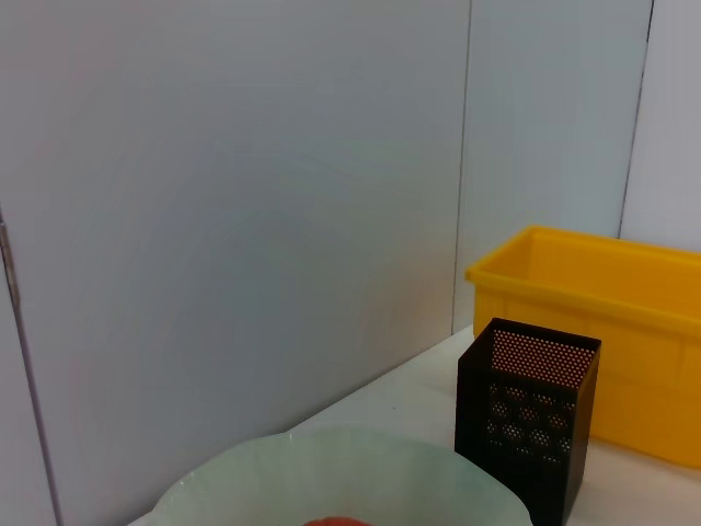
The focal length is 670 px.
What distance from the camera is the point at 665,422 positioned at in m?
0.479

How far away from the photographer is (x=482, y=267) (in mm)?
536

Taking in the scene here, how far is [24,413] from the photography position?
0.380 meters

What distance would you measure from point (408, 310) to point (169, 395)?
0.824 ft

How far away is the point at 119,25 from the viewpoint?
1.190 feet

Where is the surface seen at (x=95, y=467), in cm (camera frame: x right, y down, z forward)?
(-15.4, 12.6, 41.9)

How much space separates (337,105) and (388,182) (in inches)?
3.50

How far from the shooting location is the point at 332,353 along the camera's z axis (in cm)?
55.6

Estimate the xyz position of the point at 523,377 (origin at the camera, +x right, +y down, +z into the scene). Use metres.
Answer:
(0.106, 0.066, 0.395)

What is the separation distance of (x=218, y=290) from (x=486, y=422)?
195 mm

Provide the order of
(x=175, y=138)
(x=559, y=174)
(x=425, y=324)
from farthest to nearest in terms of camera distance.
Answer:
(x=559, y=174) > (x=425, y=324) > (x=175, y=138)

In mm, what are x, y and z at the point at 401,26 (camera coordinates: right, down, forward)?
(45, -186, 523)

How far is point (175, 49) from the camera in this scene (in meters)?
0.390

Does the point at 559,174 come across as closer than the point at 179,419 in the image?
No

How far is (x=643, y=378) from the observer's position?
1.560 feet

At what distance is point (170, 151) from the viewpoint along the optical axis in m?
0.402

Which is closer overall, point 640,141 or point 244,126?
point 244,126

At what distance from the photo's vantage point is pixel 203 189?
426 mm

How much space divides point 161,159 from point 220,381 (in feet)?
0.545

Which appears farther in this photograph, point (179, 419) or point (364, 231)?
point (364, 231)

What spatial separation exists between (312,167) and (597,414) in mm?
284

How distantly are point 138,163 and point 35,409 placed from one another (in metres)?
0.152

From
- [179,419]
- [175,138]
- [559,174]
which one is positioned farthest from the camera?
[559,174]
